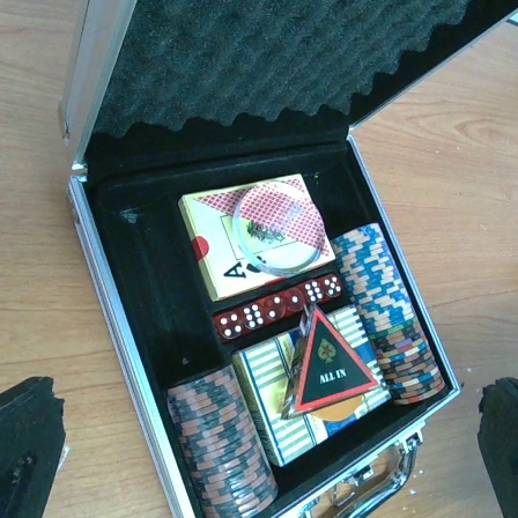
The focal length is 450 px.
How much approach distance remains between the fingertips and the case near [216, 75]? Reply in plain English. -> Roughly 0.165 m ahead of the tips.
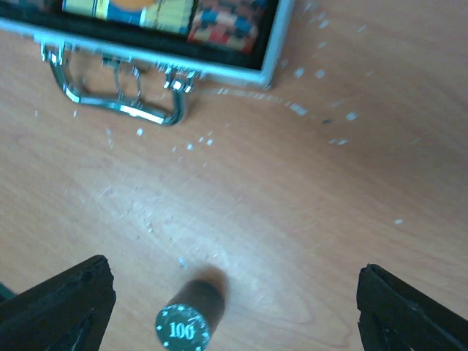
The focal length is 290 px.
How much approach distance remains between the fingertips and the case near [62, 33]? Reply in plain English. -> Roughly 0.137 m ahead of the tips.
